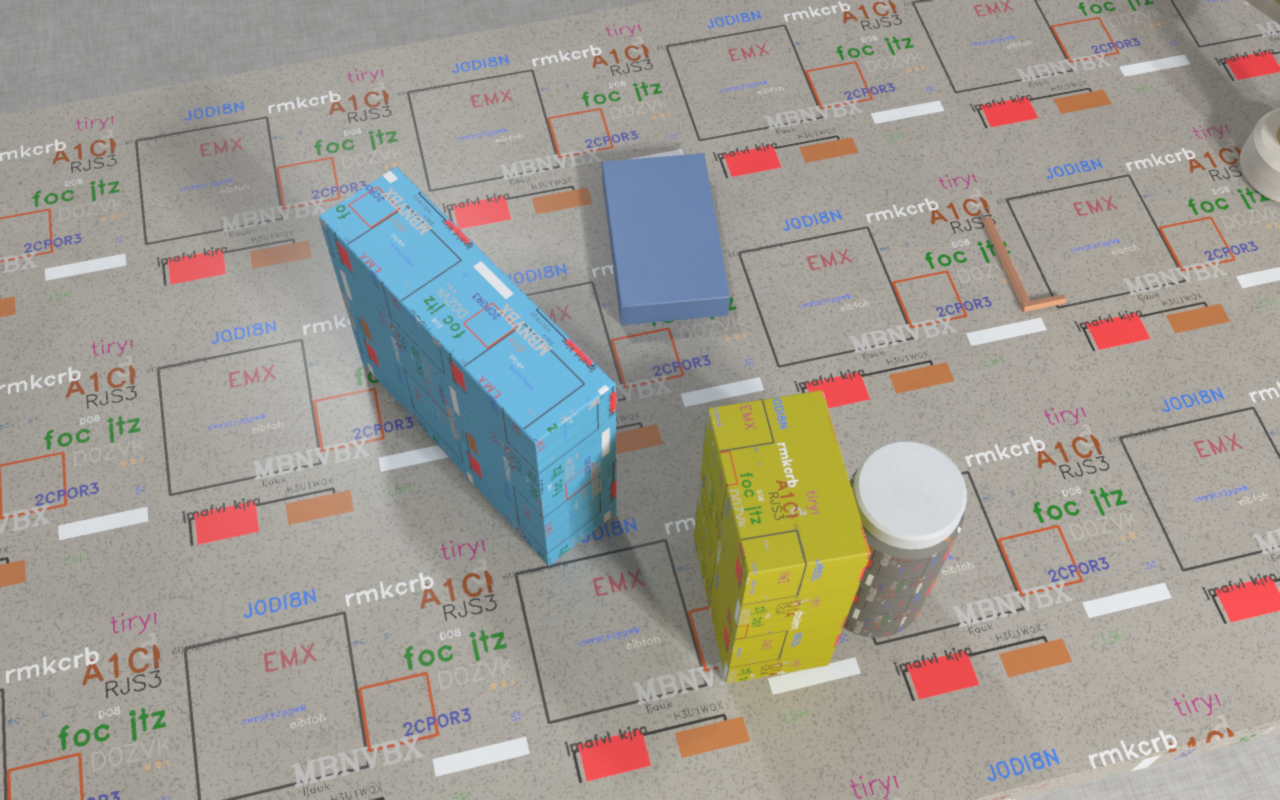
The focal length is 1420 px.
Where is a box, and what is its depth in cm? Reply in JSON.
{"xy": [476, 364], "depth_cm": 77.7}
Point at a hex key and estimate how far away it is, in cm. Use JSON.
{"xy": [1014, 275], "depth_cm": 100.5}
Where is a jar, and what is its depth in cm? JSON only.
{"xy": [903, 532], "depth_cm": 75.1}
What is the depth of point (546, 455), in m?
0.774
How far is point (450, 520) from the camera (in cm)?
91.1
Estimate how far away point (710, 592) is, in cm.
86.5
